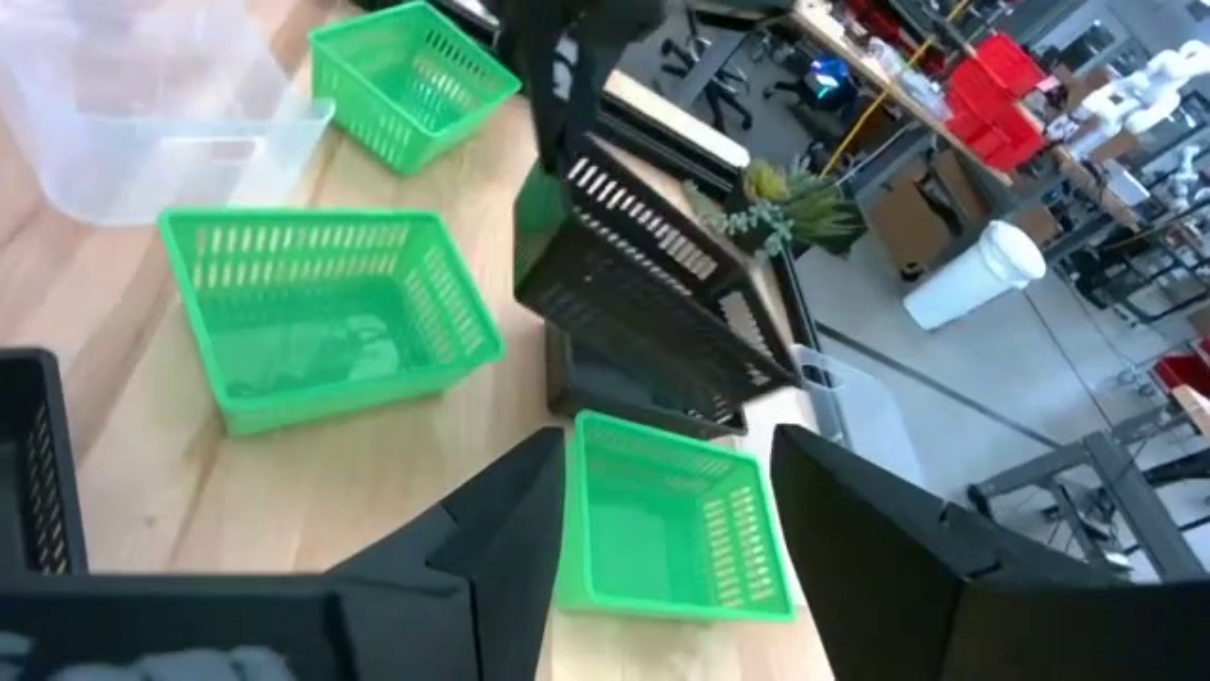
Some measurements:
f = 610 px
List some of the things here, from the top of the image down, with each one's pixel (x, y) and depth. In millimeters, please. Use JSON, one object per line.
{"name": "red plastic bin", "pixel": [999, 69], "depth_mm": 2482}
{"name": "green plastic basket", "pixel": [405, 82], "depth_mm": 545}
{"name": "cardboard box", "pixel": [1078, 87], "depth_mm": 2964}
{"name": "clear plastic bin", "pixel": [123, 112], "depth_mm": 370}
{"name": "red plastic bin", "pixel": [1004, 137], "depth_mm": 2614}
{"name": "cardboard box", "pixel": [968, 197], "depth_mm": 3315}
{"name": "green potted plant", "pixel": [772, 209], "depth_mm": 669}
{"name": "cardboard box", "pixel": [1037, 222], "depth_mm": 3354}
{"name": "cardboard box", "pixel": [912, 233], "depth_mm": 3463}
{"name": "white bucket", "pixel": [1004, 258], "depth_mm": 2881}
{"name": "green plastic basket", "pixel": [295, 316], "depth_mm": 358}
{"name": "clear plastic bin", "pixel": [853, 409], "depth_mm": 568}
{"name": "green plastic basket", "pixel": [658, 523], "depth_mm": 421}

